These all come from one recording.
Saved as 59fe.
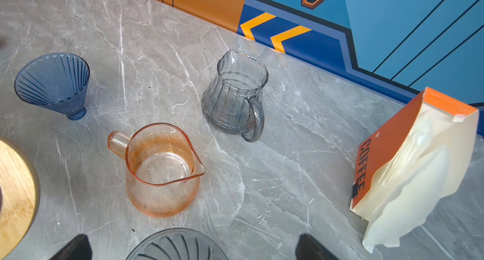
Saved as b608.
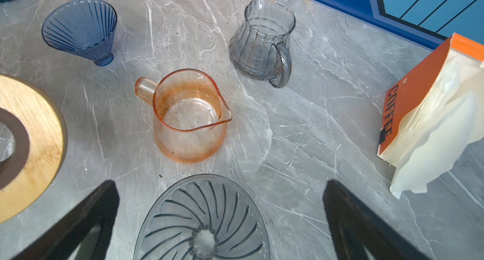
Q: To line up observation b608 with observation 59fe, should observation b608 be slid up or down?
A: down
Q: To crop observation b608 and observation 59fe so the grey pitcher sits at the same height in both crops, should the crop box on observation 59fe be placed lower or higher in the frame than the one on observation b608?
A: lower
